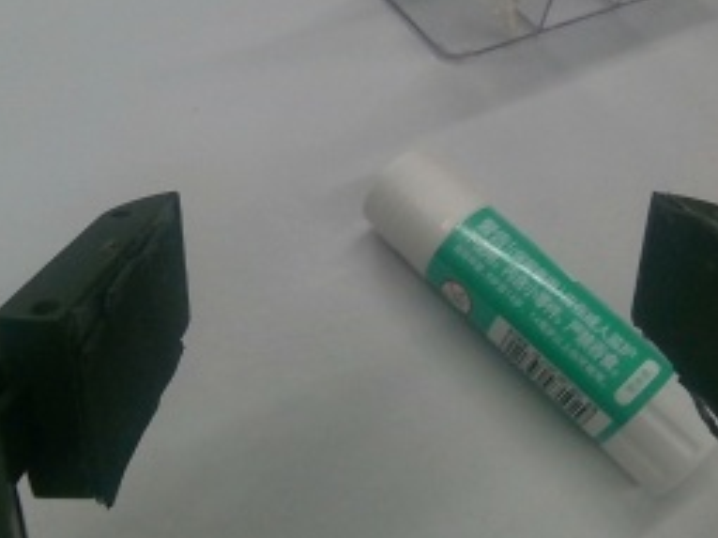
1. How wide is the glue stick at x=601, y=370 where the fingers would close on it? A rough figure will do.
1 inch.
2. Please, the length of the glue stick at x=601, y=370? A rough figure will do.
4 inches.
